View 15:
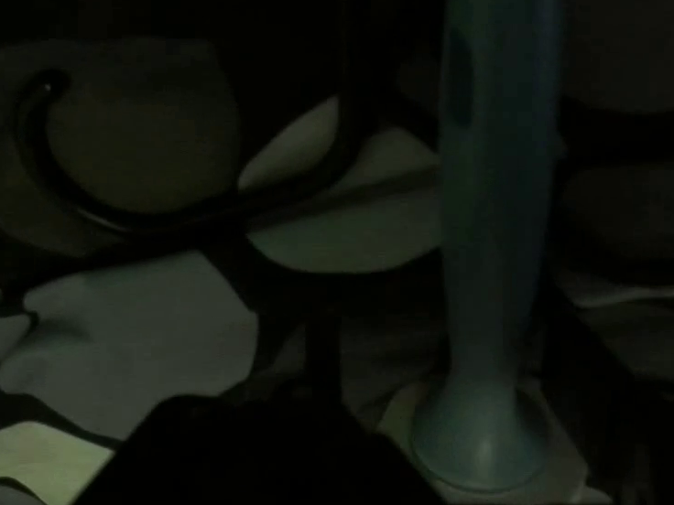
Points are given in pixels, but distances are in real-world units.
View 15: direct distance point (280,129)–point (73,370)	0.108m.
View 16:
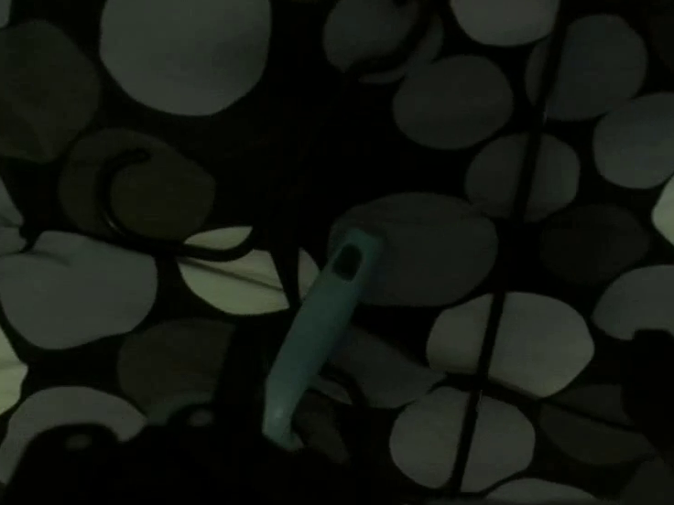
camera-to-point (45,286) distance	0.368m.
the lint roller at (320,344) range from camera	0.362m.
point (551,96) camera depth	0.364m.
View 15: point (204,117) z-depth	0.171m.
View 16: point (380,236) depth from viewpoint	0.381m.
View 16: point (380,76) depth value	0.355m.
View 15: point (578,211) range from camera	0.183m.
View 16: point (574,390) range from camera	0.398m.
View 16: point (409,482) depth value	0.414m.
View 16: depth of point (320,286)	0.365m.
